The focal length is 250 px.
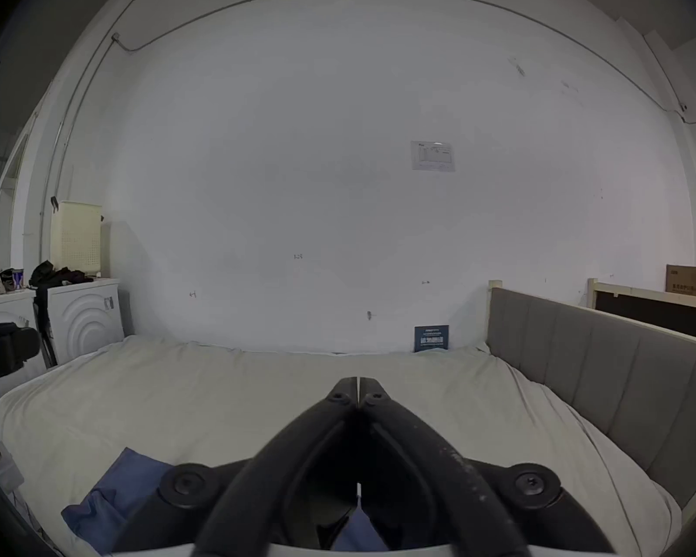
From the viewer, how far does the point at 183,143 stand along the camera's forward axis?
3.845 ft

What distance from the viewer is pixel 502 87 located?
101.6 centimetres

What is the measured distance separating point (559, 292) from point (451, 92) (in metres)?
1.325

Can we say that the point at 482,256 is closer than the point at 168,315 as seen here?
Yes

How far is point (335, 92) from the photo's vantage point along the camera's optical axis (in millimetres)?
1095

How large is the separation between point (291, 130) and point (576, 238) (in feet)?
5.824

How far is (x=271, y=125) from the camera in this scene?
1.132 m

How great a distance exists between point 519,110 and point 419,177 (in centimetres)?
86.7

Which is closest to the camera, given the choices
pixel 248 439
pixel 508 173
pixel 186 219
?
pixel 248 439

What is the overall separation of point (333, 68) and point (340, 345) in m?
1.534

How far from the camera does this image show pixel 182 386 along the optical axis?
0.705 m

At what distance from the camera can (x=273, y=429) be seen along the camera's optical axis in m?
0.561

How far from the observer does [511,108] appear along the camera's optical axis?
102.7 cm

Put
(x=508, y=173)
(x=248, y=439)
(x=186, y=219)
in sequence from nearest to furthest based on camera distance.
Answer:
(x=248, y=439), (x=508, y=173), (x=186, y=219)

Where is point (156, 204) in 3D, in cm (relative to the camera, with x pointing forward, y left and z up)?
(121.7, 122.0, 45.2)

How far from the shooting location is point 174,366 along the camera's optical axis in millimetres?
857

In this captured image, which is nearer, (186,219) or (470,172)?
(470,172)

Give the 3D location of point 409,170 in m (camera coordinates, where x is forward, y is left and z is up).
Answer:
(1.112, -0.298, 0.533)

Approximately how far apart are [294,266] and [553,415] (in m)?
1.169

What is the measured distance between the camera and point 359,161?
112.3cm

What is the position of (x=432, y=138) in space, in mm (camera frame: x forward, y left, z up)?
(1088, -428, 722)

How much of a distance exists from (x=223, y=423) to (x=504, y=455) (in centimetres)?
71.1

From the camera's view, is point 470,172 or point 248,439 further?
point 470,172
